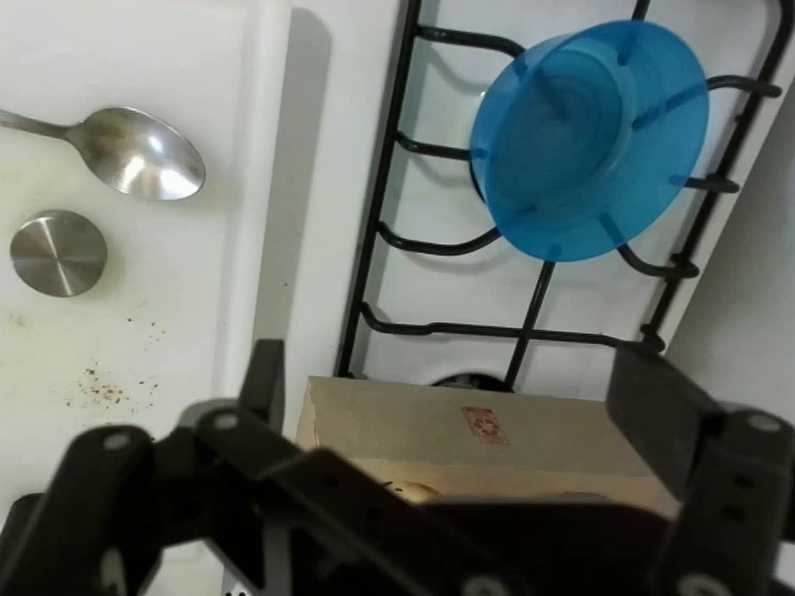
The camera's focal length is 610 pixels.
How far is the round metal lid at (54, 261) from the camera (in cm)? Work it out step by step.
Actual size ≈ 4.5 cm
Endpoints: (43, 293), (73, 212)
Apparent size = √((73 − 43)² + (293 − 212)²) = 86 px
Distance = focal length × actual size ÷ apparent size = 610 × 4.5 ÷ 86 = 31.9 cm
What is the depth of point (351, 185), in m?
0.367
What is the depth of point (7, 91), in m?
0.282
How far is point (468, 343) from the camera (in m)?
0.461
